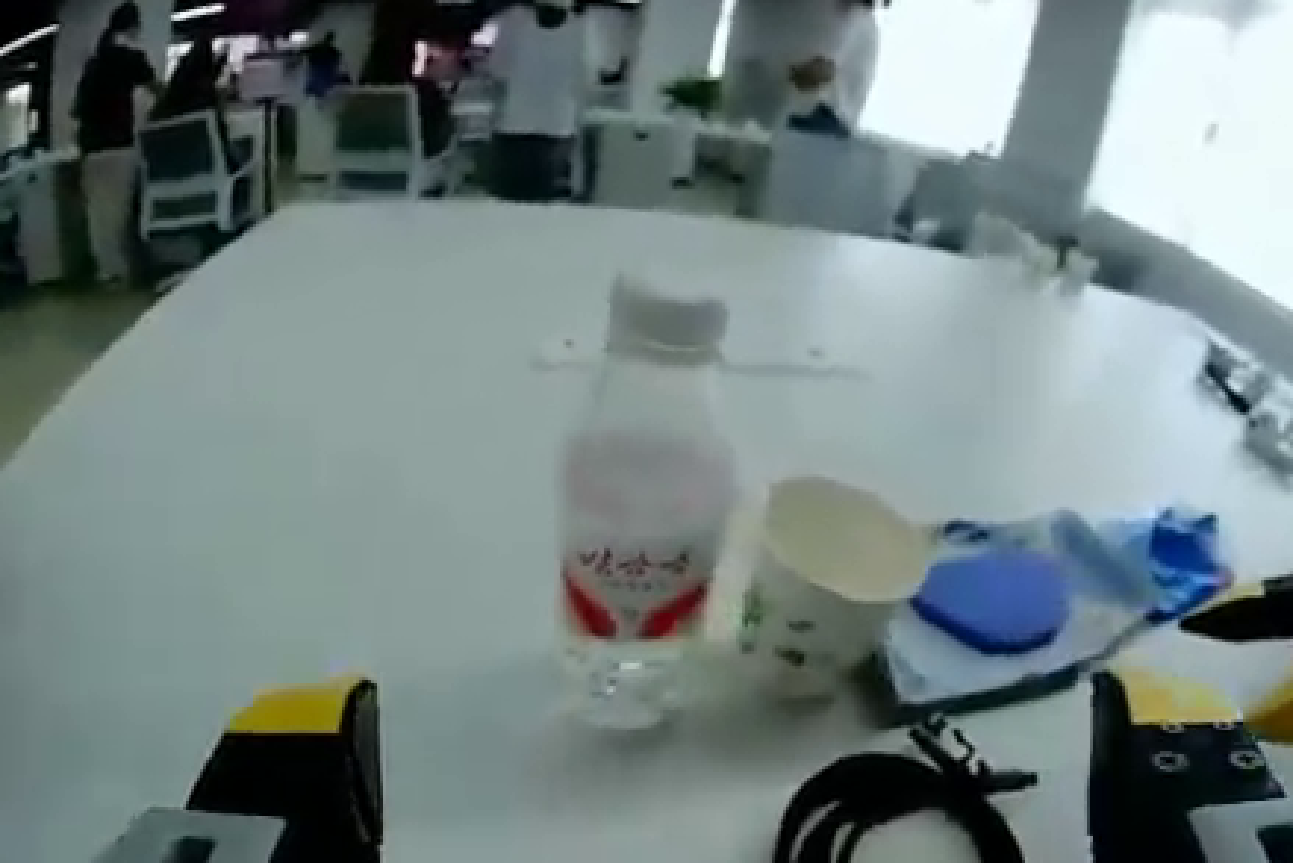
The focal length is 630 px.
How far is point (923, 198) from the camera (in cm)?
262.9
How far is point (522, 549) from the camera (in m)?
0.311
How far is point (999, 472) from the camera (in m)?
0.464
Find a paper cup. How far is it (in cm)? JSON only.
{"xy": [840, 561], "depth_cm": 22.8}
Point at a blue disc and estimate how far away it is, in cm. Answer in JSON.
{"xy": [1002, 605], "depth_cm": 31.3}
